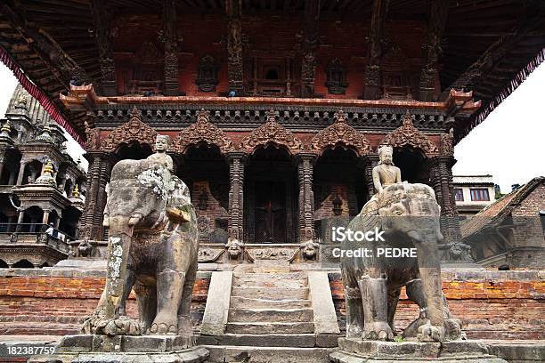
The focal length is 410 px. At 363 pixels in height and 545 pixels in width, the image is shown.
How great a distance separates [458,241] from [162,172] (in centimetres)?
1002

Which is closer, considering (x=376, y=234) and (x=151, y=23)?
(x=376, y=234)

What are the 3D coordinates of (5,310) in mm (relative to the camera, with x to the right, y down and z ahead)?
(-5564, 2703, 8508)

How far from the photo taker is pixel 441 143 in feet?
44.6

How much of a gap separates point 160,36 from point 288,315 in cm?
1039

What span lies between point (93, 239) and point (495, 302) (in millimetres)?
10715

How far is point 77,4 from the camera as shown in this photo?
14.0 m

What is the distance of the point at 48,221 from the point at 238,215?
26.9m

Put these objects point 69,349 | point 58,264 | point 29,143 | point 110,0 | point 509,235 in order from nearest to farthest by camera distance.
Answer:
point 69,349 < point 58,264 < point 110,0 < point 509,235 < point 29,143

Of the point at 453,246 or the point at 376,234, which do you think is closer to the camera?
the point at 376,234

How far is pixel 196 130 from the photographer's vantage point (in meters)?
13.2

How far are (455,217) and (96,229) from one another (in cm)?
1114

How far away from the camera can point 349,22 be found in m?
15.4

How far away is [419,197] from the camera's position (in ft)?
15.7

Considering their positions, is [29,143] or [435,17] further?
[29,143]

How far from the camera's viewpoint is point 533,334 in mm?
8125

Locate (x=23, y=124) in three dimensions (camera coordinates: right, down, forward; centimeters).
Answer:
(-2331, -538, 3819)

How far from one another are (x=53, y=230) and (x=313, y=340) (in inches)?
1216

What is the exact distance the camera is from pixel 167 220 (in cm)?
512

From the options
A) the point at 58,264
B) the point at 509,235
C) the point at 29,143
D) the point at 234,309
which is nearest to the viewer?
the point at 234,309

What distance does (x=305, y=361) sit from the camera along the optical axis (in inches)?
231

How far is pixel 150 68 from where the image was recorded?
49.6ft

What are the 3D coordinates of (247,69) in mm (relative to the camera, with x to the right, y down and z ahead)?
(-932, -4104, 14977)
